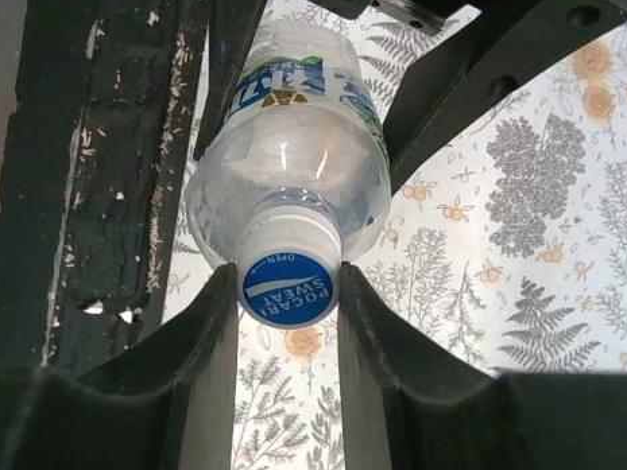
Could you check if the spot at column 49, row 62 is closer to the camera than 18 centimetres? Return a boolean.
=> false
How far is the spot at column 66, row 144 to the spot at column 375, row 319? In cm, please. Roughly is fine. Just the number.
=> 39
How far is the spot at column 364, row 32 from where the picture was taken? In cm, please. Roughly is fine. Just the number.
=> 44
Is the distance from the camera to the spot at column 375, row 319 greater than the distance to the spot at column 66, row 144? Return a boolean.
=> false
Measure how far the spot at column 364, row 32 and the spot at column 49, row 62 are from each other. In cm, please. Roughly is fine. Just the number.
=> 26
what is distance of the spot at column 545, row 158 to the camera
In cm, please. Roughly is fine. Just the number.
=> 46
Of the spot at column 320, row 303 and the spot at column 69, row 318, which has the smaller depth?
=> spot at column 320, row 303
How far would I have to move to get from the spot at column 320, row 303 to the spot at column 545, row 158 in a straight line? In cm, please. Roughly is fine. Just the number.
=> 38
